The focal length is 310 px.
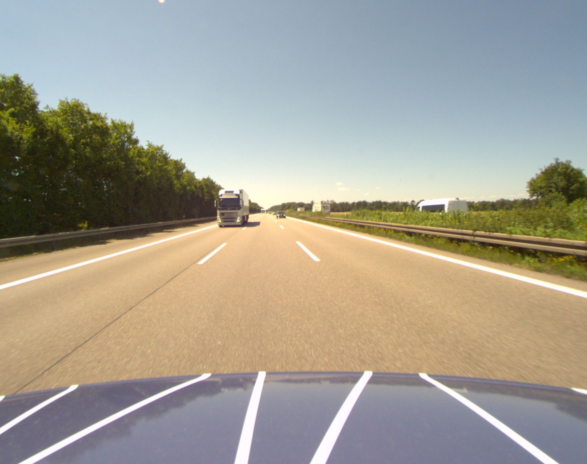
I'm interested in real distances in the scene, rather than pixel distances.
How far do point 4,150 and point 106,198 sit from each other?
9.93m

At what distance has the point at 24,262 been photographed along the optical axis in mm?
10861

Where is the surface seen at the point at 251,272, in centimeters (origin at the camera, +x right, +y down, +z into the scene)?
(-119, 108, 841)

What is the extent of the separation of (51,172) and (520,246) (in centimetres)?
2161

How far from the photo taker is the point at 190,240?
17.9 m

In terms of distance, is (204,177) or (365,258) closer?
(365,258)

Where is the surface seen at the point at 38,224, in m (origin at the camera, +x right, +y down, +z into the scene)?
(-14.21, -0.38, 15.97)

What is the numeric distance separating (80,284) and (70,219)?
49.5ft

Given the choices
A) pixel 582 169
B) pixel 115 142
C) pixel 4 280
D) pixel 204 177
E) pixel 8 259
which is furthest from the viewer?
pixel 204 177

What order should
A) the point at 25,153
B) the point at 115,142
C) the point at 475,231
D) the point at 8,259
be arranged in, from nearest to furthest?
1. the point at 475,231
2. the point at 8,259
3. the point at 25,153
4. the point at 115,142

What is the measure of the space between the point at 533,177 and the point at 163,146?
58827 mm

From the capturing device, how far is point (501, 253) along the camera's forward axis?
9927 millimetres

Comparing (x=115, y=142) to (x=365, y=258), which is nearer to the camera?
(x=365, y=258)

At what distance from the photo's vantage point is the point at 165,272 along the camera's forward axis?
335 inches

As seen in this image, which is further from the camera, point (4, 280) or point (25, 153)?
point (25, 153)

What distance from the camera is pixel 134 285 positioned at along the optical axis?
275 inches

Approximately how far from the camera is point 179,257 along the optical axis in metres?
11.3

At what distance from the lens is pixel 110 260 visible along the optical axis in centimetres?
1069

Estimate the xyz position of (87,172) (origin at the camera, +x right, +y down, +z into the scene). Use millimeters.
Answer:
(-14381, -4132, 20148)

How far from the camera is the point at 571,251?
290 inches

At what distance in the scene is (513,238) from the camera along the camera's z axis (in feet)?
29.7

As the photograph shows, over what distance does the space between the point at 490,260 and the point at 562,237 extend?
171 cm

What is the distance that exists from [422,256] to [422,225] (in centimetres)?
398
